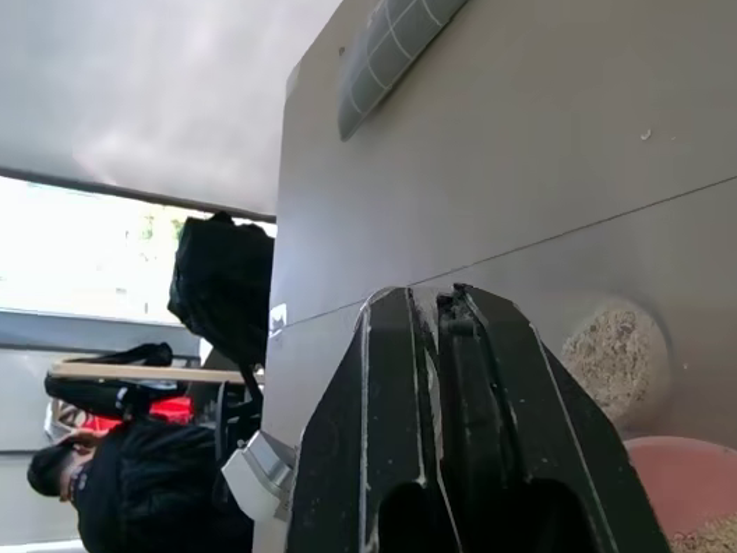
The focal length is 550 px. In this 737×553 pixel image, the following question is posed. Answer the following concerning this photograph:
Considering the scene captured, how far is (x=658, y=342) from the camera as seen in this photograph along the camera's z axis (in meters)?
0.24

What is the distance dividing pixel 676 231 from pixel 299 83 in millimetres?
651

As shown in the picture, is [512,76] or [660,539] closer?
[660,539]

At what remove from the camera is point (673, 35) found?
0.826 feet

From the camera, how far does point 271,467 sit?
0.970 ft

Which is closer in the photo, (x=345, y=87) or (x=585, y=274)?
(x=585, y=274)

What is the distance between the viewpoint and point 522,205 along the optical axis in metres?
0.33

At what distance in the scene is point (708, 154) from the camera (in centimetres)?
22.9

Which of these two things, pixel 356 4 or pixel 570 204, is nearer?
pixel 570 204

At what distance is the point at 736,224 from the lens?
8.44 inches

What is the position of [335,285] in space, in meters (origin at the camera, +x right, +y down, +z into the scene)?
(-0.034, 0.009, 0.584)

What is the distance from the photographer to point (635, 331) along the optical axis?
246mm

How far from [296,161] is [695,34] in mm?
584

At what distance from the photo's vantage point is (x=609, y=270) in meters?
0.27

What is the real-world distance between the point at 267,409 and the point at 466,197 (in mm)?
473

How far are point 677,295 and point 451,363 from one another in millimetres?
201

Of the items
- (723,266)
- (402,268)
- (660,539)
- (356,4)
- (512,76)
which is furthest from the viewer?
(356,4)

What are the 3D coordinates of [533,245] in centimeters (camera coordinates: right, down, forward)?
(9.6, -1.8, 31.7)

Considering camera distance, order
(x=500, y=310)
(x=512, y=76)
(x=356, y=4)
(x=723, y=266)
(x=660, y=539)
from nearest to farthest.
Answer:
(x=660, y=539) < (x=500, y=310) < (x=723, y=266) < (x=512, y=76) < (x=356, y=4)

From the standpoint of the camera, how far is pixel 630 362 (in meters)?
0.24

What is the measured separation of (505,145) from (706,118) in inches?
5.27

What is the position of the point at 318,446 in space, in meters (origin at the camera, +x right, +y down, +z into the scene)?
(-0.006, 0.019, 0.063)
